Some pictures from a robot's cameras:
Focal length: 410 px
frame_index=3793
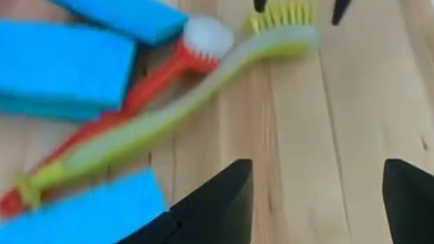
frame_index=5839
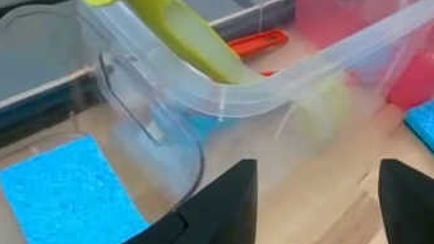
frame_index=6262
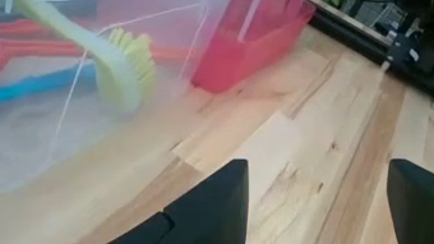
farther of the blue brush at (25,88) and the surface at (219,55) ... surface at (219,55)
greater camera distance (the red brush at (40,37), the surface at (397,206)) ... red brush at (40,37)
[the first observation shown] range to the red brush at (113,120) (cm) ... 30
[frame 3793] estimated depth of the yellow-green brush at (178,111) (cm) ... 30
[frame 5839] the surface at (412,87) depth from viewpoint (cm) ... 37
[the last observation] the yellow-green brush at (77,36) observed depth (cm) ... 24
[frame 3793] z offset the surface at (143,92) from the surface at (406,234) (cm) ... 22
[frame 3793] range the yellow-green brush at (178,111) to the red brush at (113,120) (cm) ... 5
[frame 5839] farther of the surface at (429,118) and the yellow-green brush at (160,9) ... surface at (429,118)
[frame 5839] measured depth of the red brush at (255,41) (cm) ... 42
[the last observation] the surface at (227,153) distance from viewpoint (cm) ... 37
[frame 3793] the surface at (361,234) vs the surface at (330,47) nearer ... surface at (361,234)
